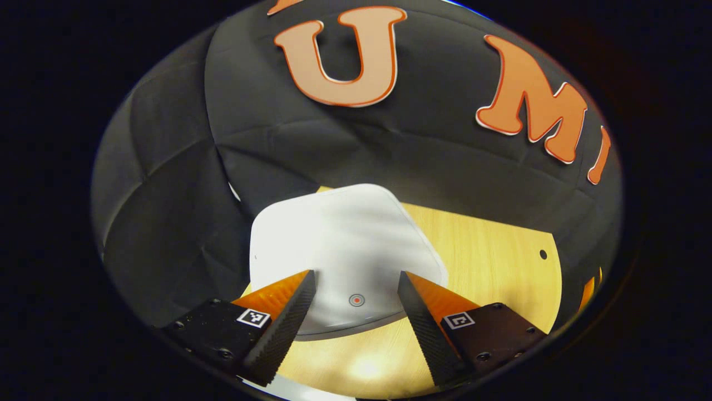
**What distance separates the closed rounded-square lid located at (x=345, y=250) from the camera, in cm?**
approx. 19.4 cm

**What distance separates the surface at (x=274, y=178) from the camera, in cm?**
approx. 64.8 cm

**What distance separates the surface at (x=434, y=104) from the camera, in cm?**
approx. 29.4 cm

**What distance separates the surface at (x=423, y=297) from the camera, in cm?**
approx. 10.0 cm

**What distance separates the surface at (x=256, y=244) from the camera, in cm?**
approx. 18.8 cm

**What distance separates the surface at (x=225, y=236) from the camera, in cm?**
approx. 61.4 cm

